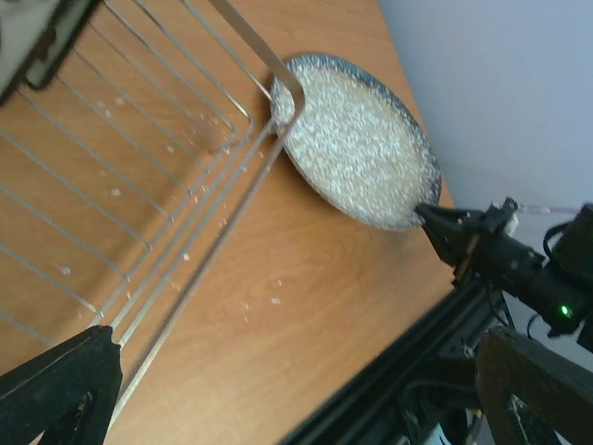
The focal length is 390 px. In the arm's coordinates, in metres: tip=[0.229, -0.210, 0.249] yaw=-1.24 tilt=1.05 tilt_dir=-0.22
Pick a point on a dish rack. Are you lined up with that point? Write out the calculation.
Dish rack: at (122, 171)
Going straight down, the gripper lands at: (66, 362)
Offset right in the image ≈ 0.012 m
Offset up in the image ≈ 0.151 m
Image right, in the arm's axes = (cos(yaw), sin(yaw)) = (cos(-1.24), sin(-1.24)) = (0.325, -0.946)
Image up, in the arm's axes = (-sin(yaw), cos(yaw)) = (0.946, 0.325)
Move = offset right × image right + offset up × image up = 0.012 × (0.325, -0.946) + 0.151 × (0.946, 0.325) = (0.147, 0.038) m
Goal = tip + move = (0.229, -0.210) + (0.147, 0.038) = (0.376, -0.172) m
Length of the move = √(0.147² + 0.038²) = 0.152 m
Lined up (within 0.02 m)? 0.152 ≥ 0.02, so no
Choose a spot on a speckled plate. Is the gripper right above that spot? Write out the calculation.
Speckled plate: at (356, 144)
Going straight down, the gripper lands at: (66, 362)
Offset right in the image ≈ 0.287 m
Offset up in the image ≈ 0.278 m
Image right, in the arm's axes = (cos(yaw), sin(yaw)) = (cos(-1.24), sin(-1.24)) = (0.325, -0.946)
Image up, in the arm's axes = (-sin(yaw), cos(yaw)) = (0.946, 0.325)
Move = offset right × image right + offset up × image up = 0.287 × (0.325, -0.946) + 0.278 × (0.946, 0.325) = (0.356, -0.181) m
Goal = tip + move = (0.229, -0.210) + (0.356, -0.181) = (0.585, -0.391) m
Length of the move = √(0.356² + (-0.181)²) = 0.399 m
Lined up (within 0.02 m)? 0.399 ≥ 0.02, so no
